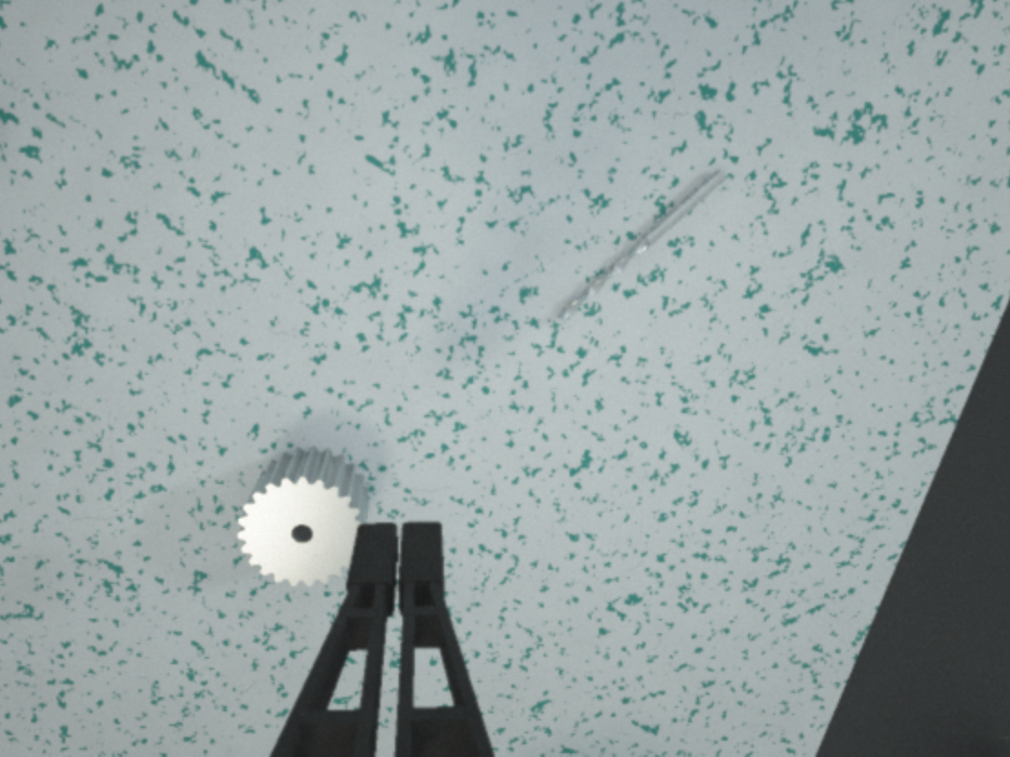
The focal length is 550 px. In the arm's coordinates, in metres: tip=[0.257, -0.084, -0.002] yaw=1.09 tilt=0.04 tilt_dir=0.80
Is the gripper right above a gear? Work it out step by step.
Gear: at (310, 501)
Where the gripper would land: (402, 445)
Error right in the picture ≈ -0.027 m
Error up in the picture ≈ -0.006 m
Picture right, in the arm's axes = (cos(yaw), sin(yaw)) = (cos(1.09), sin(1.09)) = (0.462, 0.887)
Picture up, in the arm's axes = (-sin(yaw), cos(yaw)) = (-0.887, 0.462)
Move = error right · picture right + error up · picture up = -0.027 · (0.462, 0.887) + (-0.006) · (-0.887, 0.462) = (-0.007, -0.027) m
Goal = tip + move = (0.257, -0.084) + (-0.007, -0.027) = (0.250, -0.111) m
Length of the move = √((-0.007)² + (-0.027)²) = 0.028 m
Lined up (within 0.02 m)? 0.028 ≥ 0.02, so no
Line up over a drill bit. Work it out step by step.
Drill bit: at (646, 241)
Where the gripper would land: (402, 445)
Error right in the picture ≈ 0.074 m
Error up in the picture ≈ 0.065 m
Picture right, in the arm's axes = (cos(yaw), sin(yaw)) = (cos(1.09), sin(1.09)) = (0.462, 0.887)
Picture up, in the arm's axes = (-sin(yaw), cos(yaw)) = (-0.887, 0.462)
Move = error right · picture right + error up · picture up = 0.074 · (0.462, 0.887) + 0.065 · (-0.887, 0.462) = (-0.023, 0.096) m
Goal = tip + move = (0.257, -0.084) + (-0.023, 0.096) = (0.234, 0.012) m
Length of the move = √((-0.023)² + 0.096²) = 0.099 m
Already lined up (within 0.02 m)? 0.099 ≥ 0.02, so no
